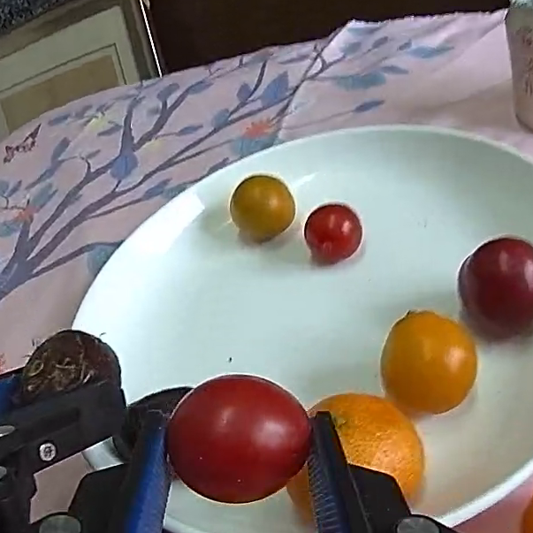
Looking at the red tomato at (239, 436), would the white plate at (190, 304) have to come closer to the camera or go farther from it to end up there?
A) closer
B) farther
A) closer
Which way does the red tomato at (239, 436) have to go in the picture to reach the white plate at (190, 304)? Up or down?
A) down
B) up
B) up
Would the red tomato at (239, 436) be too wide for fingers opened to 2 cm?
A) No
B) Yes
B) Yes
